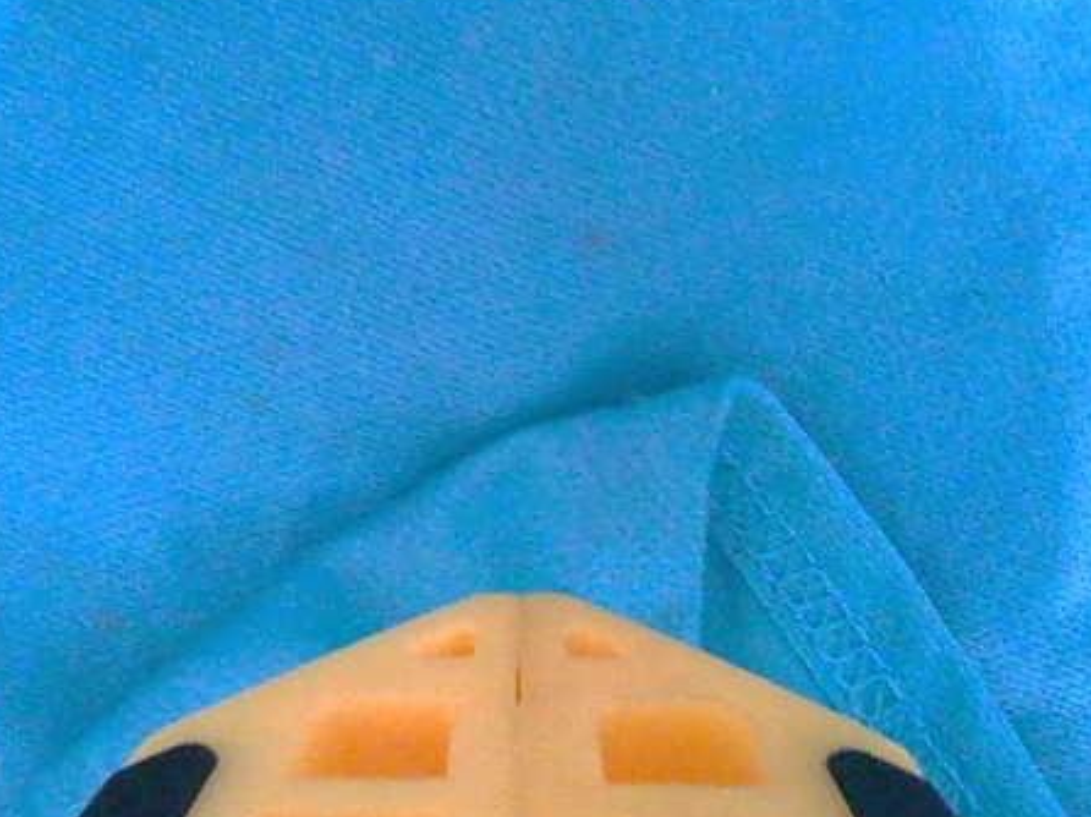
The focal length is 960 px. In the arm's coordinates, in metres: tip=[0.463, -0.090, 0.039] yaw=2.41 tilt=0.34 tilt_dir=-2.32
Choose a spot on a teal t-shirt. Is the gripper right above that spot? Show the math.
Teal t-shirt: pixel (468, 135)
Going straight down, the gripper lands at: (520, 603)
Gap right in the image: about -0.007 m
Gap up in the image: about 0.051 m
Image right, in the arm's axes = (cos(yaw), sin(yaw)) = (cos(2.41), sin(2.41)) = (-0.744, 0.668)
Image up, in the arm's axes = (-sin(yaw), cos(yaw)) = (-0.668, -0.744)
Move = gap right * image right + gap up * image up = -0.007 * (-0.744, 0.668) + 0.051 * (-0.668, -0.744) = (-0.029, -0.043) m
Goal = tip + move = (0.463, -0.090) + (-0.029, -0.043) = (0.434, -0.133) m
Distance to move = sqrt((-0.029)^2 + (-0.043)^2) = 0.052 m
Lined up (within 0.02 m)? 0.052 >= 0.02, so no
